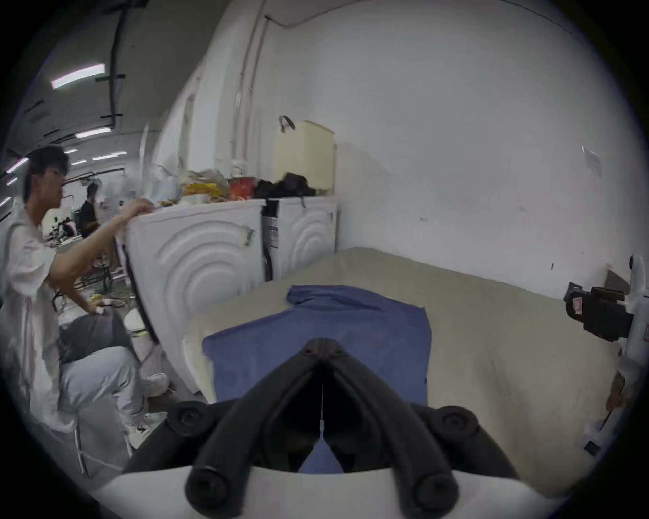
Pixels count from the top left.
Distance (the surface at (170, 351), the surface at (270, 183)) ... 95.9cm.
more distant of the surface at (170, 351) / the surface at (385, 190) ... The surface at (385, 190).
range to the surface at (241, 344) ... 43.3cm.
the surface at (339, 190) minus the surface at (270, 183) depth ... 44.2cm.
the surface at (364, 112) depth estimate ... 111.6cm.
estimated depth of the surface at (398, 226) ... 122.8cm.
